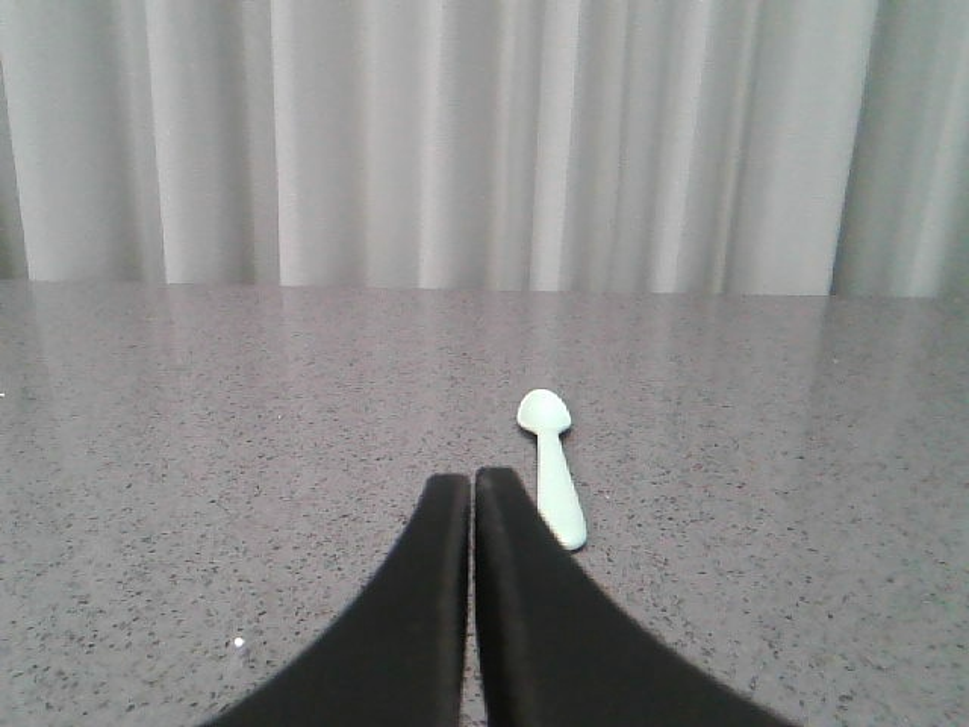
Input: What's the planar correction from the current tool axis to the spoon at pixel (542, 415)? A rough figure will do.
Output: Shift 5 cm to the right and 14 cm down.
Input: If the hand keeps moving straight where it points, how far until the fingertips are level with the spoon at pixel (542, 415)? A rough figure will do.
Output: Still 30 cm.
